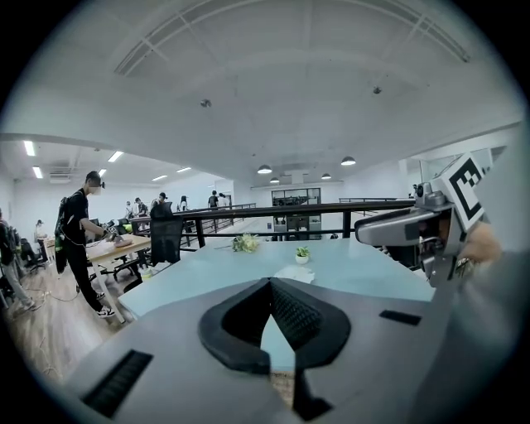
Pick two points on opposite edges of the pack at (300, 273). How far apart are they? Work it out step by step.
Real span ≈ 12.5 cm
Edge pixels: (280, 269), (314, 276)
Span in the image = sqrt((314 - 280)^2 + (276 - 269)^2) = 35 px
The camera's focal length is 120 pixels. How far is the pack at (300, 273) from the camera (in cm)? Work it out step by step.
Distance = focal length * real span / span in the image = 120 * 12.5 / 35 = 42.9 cm
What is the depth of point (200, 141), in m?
2.762
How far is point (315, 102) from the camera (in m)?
2.327
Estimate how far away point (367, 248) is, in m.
0.629
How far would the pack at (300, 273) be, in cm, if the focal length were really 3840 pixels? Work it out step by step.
Distance = focal length * real span / span in the image = 3840 * 12.5 / 35 = 1371.4 cm
